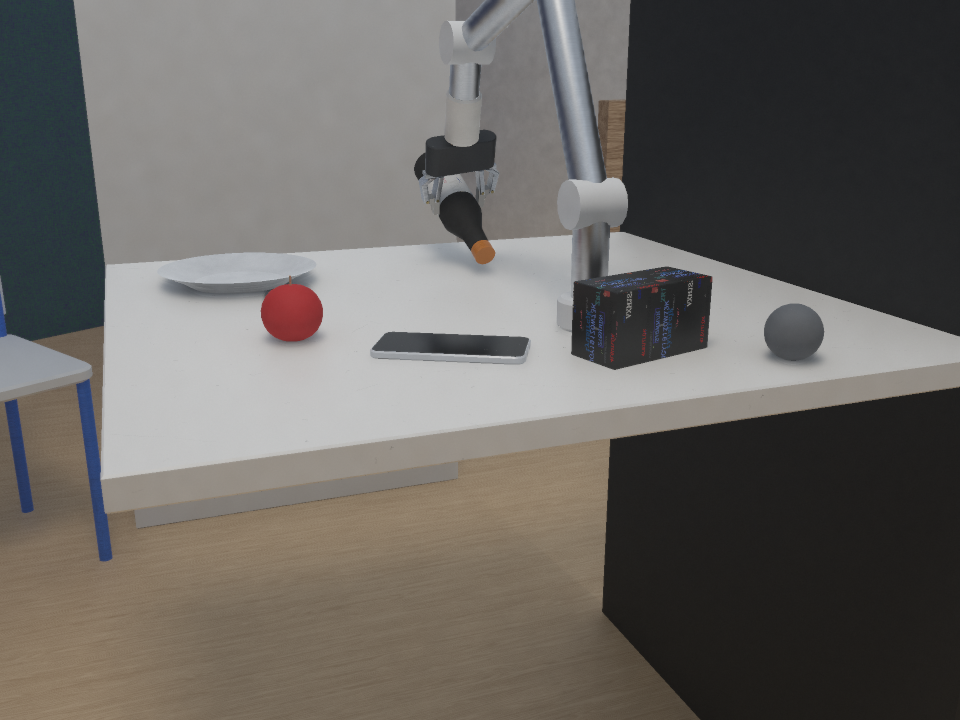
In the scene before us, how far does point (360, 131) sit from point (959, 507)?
1575 millimetres

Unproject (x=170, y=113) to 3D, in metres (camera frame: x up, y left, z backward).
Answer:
(0.538, 0.676, -2.030)

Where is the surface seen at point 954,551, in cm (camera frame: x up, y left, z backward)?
(-21.6, -53.5, -104.9)

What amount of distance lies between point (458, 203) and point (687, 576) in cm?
75.4

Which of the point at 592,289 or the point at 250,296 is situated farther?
the point at 250,296

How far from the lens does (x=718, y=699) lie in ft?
5.054

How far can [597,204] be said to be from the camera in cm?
98.1

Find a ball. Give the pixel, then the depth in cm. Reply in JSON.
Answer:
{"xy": [793, 332], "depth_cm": 89.5}

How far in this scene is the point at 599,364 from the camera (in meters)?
0.912

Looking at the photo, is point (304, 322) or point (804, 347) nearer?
point (804, 347)

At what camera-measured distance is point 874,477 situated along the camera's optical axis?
1.154 m

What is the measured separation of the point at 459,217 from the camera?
1.332 metres

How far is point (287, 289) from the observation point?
0.966 metres

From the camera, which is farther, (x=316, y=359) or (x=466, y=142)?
(x=466, y=142)

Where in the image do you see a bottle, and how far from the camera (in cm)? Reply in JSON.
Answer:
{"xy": [460, 213], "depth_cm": 133.3}

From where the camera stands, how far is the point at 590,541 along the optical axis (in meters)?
2.209

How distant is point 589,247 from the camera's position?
1002mm

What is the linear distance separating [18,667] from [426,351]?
128.6cm

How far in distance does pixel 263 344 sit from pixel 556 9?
1.575 feet
